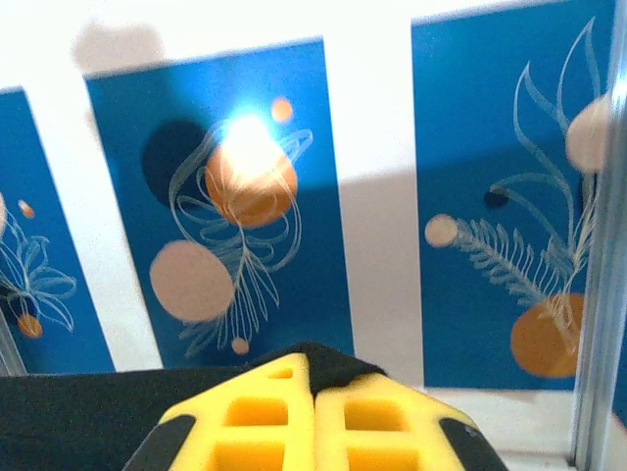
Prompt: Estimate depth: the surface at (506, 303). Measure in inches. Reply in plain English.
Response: From the viewpoint of this photo, the surface at (506, 303) is 25.0 inches away.

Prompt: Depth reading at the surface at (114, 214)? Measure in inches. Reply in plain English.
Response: From where the picture was taken, the surface at (114, 214) is about 28.4 inches away.

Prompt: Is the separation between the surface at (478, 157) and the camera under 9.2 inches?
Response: no

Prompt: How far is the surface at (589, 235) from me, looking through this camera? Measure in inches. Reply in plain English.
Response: The estimated depth of the surface at (589, 235) from the camera is 22.8 inches.

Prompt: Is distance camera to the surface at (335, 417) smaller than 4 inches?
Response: yes

